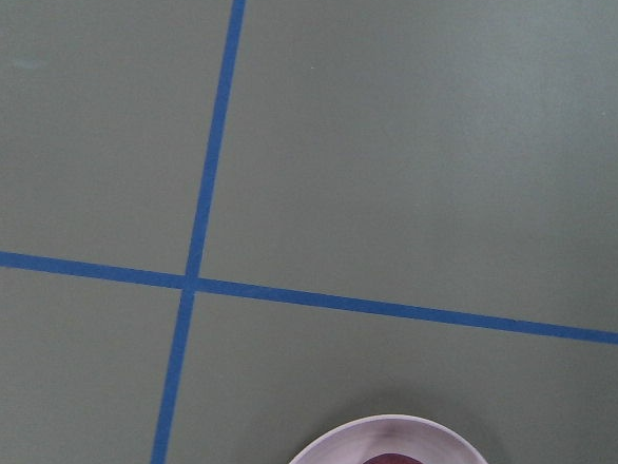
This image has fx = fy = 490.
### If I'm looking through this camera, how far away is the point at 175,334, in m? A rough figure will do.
0.36 m.

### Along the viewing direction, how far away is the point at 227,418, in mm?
359 mm.

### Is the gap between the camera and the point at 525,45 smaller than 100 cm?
Yes.

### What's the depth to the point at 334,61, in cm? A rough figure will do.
41 cm.

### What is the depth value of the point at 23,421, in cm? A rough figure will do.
34 cm.

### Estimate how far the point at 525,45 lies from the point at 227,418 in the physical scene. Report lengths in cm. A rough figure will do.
41 cm.

